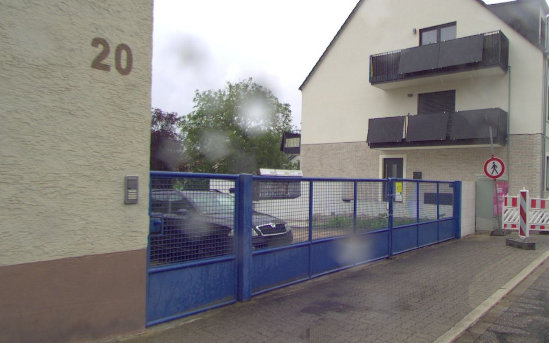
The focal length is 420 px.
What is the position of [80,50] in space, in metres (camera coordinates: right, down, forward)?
(-1.62, -0.98, 3.68)

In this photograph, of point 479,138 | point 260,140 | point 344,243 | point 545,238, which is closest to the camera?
point 344,243

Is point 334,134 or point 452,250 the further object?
point 334,134

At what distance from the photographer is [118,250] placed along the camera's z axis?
34.9 feet

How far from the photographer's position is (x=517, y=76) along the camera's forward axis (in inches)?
645

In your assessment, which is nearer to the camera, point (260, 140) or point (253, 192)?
point (253, 192)

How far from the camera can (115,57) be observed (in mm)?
3894

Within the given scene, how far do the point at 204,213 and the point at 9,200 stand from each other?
189cm

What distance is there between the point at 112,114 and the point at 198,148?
47118 mm

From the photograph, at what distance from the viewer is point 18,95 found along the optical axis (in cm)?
334

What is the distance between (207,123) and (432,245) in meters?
38.3

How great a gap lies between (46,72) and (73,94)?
0.81ft

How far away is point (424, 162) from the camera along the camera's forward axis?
18899mm

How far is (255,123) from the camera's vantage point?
151ft

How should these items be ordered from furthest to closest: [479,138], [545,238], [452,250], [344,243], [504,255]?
[479,138] → [545,238] → [452,250] → [504,255] → [344,243]

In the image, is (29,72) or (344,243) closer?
(29,72)

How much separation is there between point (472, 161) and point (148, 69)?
53.9 feet

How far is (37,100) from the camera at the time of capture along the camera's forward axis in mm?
3422

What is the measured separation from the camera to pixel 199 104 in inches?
1887

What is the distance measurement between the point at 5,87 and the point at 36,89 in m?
0.20

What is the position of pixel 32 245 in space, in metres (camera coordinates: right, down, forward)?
(-1.86, 0.55, 3.38)

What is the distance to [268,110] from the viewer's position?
46.1 meters

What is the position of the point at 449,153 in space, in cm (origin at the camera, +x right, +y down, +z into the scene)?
(773, -78, 1811)
